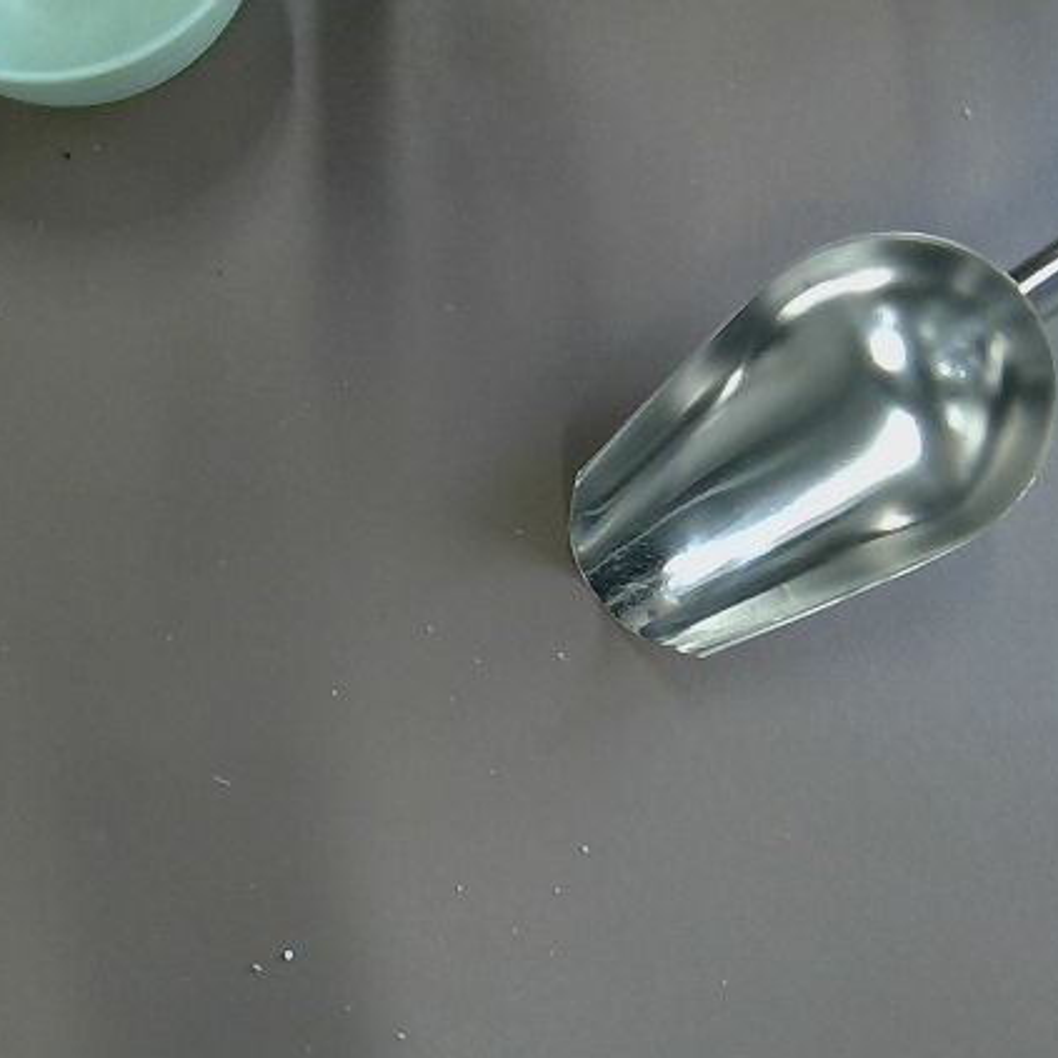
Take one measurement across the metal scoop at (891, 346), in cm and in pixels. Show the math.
True size ≈ 9.9 cm
Opposite edges: (846, 241), (972, 535)
Size in the image = √((972 - 846)² + (535 - 241)²) = 320 px
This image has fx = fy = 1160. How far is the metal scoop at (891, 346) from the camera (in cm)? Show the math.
Distance from the camera = focal length · true size / size in the image = 1160 · 9.9 / 320 = 35.9 cm
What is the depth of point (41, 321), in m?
0.39
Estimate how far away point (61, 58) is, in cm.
37.9
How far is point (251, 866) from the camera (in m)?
0.38
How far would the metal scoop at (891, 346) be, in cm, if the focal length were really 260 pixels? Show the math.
Distance from the camera = focal length · true size / size in the image = 260 · 9.9 / 320 = 8.0 cm
